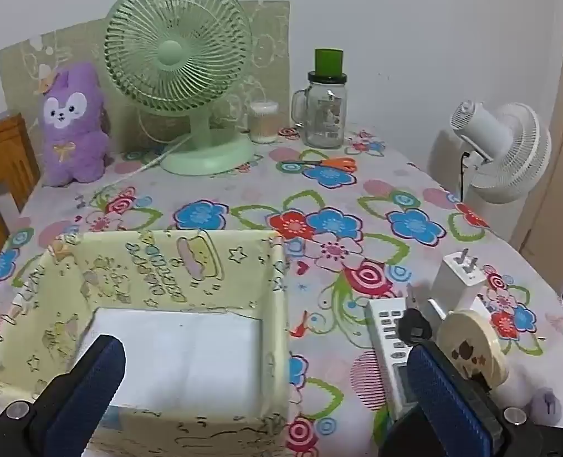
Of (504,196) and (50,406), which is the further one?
(504,196)

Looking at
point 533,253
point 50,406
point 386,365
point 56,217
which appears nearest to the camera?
point 50,406

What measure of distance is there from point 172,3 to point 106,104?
30.0 cm

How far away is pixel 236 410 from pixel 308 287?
5.84 inches

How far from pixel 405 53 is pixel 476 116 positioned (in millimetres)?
223

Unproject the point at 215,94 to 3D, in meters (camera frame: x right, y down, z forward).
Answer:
(-0.092, -0.194, 0.458)

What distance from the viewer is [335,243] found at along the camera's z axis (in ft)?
1.311

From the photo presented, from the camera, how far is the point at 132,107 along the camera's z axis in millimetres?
594

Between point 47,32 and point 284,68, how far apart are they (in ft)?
1.595

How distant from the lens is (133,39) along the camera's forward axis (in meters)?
0.372

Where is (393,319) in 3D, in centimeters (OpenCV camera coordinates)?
(9.9, 8.0, 28.2)

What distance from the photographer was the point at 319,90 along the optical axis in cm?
56.8

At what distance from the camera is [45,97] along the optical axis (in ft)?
1.551

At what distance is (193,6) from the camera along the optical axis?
36.2 cm

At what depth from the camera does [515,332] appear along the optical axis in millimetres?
282

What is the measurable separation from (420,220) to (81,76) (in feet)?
1.993

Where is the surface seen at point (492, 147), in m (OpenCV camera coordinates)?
(0.522, -0.204, 0.710)

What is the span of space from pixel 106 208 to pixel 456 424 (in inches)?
20.01

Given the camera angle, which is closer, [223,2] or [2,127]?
[223,2]

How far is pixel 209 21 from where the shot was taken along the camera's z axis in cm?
37.8

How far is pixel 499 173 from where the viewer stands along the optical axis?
711 millimetres

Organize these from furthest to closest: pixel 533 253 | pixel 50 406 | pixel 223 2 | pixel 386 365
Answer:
pixel 533 253 → pixel 223 2 → pixel 386 365 → pixel 50 406
